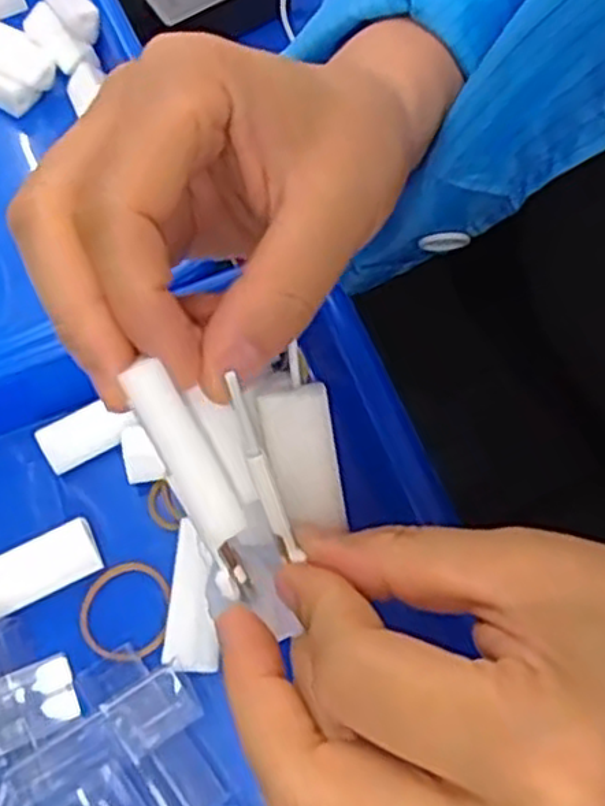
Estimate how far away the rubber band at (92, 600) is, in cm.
28.1
